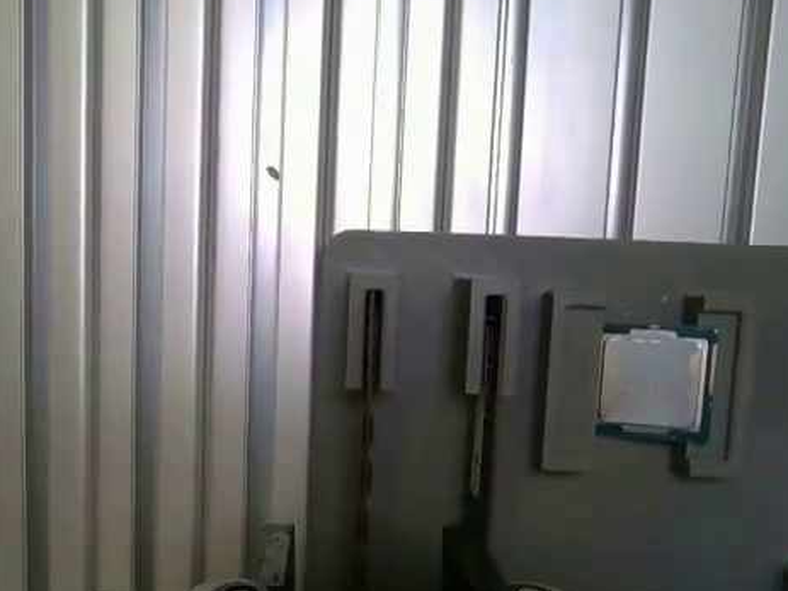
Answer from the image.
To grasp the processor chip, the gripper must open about 0.033 m.
